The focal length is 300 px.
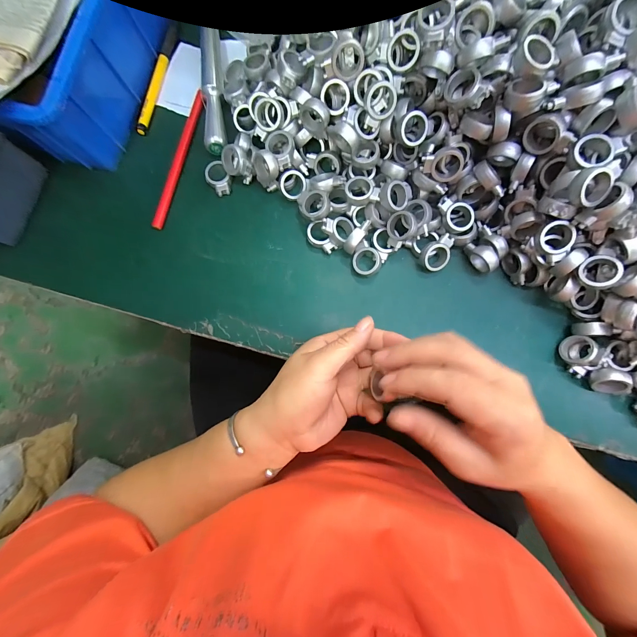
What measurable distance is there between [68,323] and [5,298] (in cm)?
24.6

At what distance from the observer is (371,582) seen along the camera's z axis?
16.9 centimetres

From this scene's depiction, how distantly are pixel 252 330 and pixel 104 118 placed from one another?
23.9 centimetres

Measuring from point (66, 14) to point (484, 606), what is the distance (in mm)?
484

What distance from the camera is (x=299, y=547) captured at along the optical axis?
174mm

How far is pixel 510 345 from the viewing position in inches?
10.66

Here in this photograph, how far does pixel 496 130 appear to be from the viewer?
233mm

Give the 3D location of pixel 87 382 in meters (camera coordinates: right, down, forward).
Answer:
(-0.814, 0.225, 1.041)

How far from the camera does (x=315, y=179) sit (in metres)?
0.280

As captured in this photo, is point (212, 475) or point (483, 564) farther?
point (212, 475)

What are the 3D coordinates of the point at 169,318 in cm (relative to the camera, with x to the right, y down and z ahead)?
(-14.3, 0.0, 28.4)

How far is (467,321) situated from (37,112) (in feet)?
1.269

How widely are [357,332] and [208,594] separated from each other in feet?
0.552

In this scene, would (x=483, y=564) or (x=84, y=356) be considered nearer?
(x=483, y=564)

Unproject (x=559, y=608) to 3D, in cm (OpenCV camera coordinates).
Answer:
(13.2, 15.9, 16.2)

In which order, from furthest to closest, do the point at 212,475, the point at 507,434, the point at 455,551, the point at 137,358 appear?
the point at 137,358 → the point at 212,475 → the point at 455,551 → the point at 507,434

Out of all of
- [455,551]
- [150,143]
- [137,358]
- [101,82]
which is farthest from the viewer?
[137,358]

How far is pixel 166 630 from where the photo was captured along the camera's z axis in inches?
5.02

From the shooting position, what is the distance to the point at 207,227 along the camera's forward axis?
29.9cm

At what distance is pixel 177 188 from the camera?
0.299 meters

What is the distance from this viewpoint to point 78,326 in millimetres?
1037

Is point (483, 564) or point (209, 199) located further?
point (209, 199)

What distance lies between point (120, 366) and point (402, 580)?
3.738 ft
